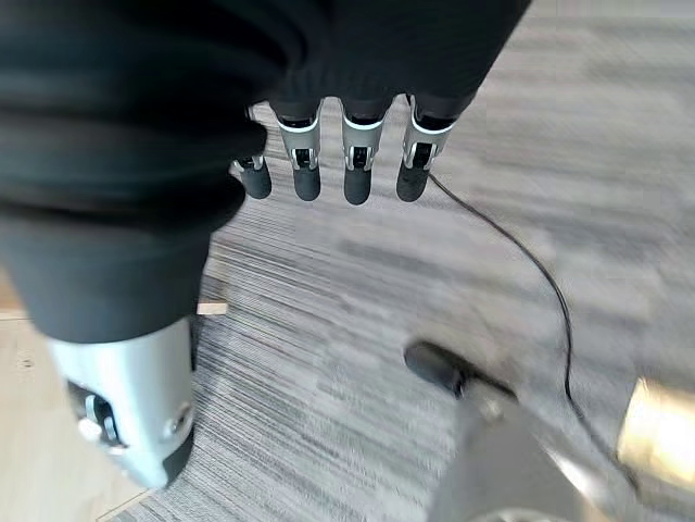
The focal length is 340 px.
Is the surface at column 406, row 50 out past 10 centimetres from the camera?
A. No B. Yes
A. No
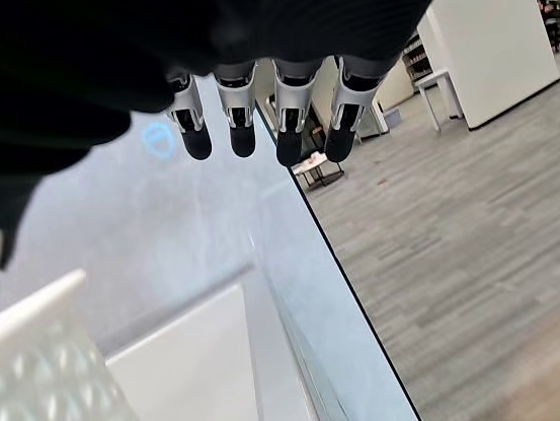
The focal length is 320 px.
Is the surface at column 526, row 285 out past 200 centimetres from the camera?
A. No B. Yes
A. No
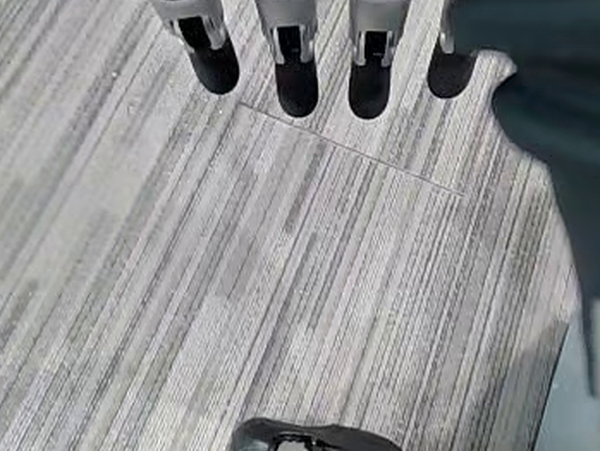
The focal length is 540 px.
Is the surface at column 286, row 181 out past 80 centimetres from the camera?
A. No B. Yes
A. No
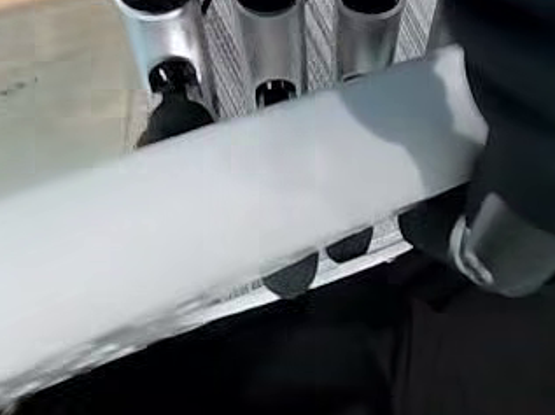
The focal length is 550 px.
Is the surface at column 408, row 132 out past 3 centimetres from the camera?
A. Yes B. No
A. Yes
